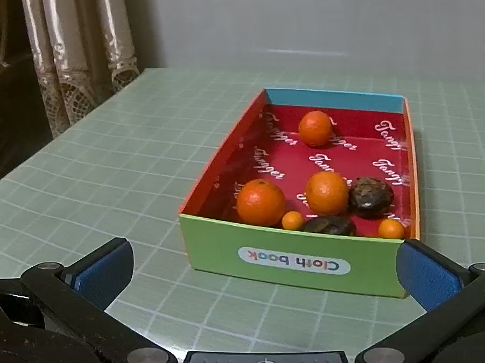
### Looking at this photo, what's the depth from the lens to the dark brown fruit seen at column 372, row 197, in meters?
0.340 m

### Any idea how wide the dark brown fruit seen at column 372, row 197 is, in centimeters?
4.0 cm

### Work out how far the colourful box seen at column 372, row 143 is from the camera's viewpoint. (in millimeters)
457 mm

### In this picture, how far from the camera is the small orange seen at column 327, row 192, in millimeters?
335 mm

